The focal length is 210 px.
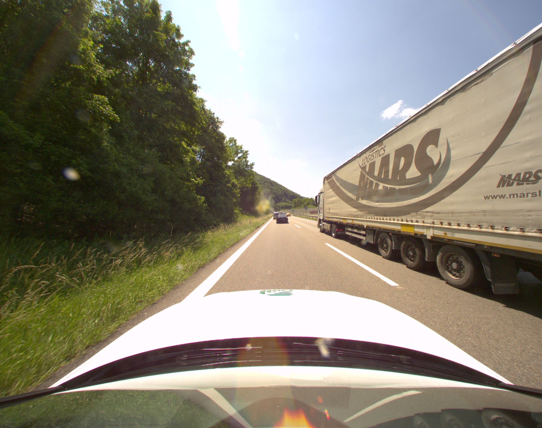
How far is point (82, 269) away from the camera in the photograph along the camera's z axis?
5055 millimetres

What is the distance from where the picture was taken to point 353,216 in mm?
9121

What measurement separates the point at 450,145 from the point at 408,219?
79.5 inches

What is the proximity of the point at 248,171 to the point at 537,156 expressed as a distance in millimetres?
67011

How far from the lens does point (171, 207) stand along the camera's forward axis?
11.5 meters

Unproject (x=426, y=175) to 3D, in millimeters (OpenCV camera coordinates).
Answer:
(3597, -867, 4690)

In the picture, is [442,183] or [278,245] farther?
[278,245]

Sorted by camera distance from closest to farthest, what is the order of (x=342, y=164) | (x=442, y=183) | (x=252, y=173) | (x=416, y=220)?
(x=442, y=183)
(x=416, y=220)
(x=342, y=164)
(x=252, y=173)

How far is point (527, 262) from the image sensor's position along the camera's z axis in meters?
3.04

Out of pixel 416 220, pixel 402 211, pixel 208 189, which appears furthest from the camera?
pixel 208 189

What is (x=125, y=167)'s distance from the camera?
7105 mm

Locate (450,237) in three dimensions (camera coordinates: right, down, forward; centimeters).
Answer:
(359, 46, 406)

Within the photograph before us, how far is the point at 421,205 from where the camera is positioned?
4.86 m

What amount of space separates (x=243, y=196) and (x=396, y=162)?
73657 mm

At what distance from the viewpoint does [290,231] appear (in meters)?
17.5

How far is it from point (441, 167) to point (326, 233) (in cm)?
1147

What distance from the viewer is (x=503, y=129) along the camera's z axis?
308 centimetres

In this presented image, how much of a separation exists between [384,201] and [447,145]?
268 cm

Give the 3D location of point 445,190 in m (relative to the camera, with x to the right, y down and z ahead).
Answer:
(3.59, -0.47, 4.16)

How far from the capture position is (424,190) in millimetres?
4774

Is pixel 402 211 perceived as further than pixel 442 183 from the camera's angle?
Yes

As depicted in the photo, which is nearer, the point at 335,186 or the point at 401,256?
the point at 401,256

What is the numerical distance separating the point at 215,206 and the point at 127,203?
498 inches
